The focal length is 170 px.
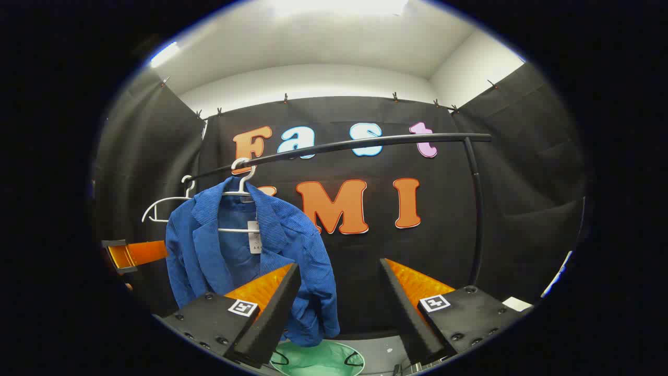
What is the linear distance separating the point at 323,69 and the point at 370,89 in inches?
21.67

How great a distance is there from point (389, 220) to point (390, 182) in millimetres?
230

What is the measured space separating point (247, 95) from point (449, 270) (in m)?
2.179

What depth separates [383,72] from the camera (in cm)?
126.6

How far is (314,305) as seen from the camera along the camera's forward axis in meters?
0.384

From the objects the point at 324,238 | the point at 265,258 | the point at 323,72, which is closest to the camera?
the point at 265,258

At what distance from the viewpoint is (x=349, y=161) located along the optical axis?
0.889 metres

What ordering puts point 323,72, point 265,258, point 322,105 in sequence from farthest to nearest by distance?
point 323,72 > point 322,105 > point 265,258

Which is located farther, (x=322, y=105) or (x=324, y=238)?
(x=322, y=105)

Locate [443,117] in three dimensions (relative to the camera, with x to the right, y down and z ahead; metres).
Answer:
(0.908, -0.713, 1.052)

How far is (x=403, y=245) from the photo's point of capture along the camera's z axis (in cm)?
80.5

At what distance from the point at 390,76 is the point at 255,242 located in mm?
1895

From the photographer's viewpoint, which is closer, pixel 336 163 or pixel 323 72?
pixel 336 163

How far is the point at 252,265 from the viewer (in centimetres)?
36.7

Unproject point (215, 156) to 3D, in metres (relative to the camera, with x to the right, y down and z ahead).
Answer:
(-0.799, -0.272, 0.873)

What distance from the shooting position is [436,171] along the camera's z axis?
0.879 metres

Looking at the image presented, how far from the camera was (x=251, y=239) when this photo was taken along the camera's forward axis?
1.202 ft

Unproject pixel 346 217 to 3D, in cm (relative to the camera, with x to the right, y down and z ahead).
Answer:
(5.5, 14.1, 82.1)

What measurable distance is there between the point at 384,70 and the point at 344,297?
230.3 cm

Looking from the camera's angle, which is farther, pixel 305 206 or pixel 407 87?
pixel 407 87

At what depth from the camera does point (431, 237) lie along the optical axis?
2.656 feet

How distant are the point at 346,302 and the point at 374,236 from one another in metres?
0.506

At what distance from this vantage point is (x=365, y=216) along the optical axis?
2.709ft
